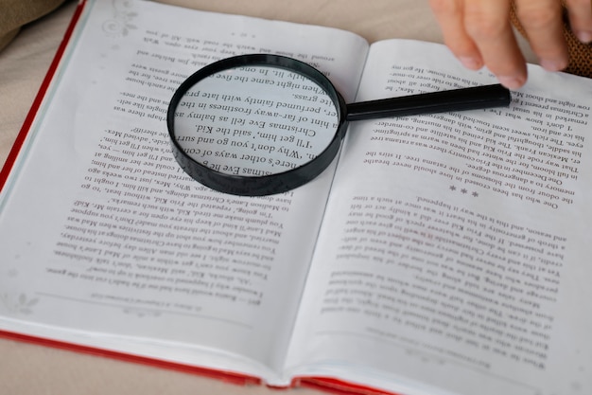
The magnifying glass black handle is at a depth of 61 cm.
In this image, the depth of the magnifying glass black rim is roughly 58 cm.
The distance from the camera to the magnifying glass comes out to 60 cm.
The real-world distance between the magnifying glass black rim seen at (270, 179) and the magnifying glass black handle seen at (432, 103) is approximately 10 cm.
Relative to the camera, point (317, 27) sits at a depth of 66 cm.
